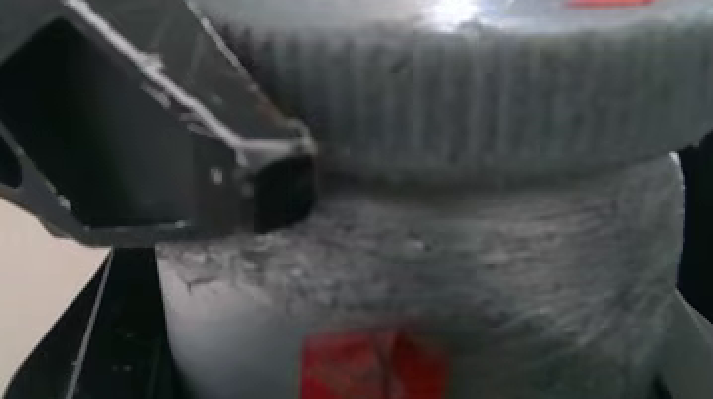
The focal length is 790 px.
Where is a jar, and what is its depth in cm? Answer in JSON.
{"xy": [445, 388], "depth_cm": 5.5}
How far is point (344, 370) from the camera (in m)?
0.054
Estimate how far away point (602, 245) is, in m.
0.055
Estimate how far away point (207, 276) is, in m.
0.058
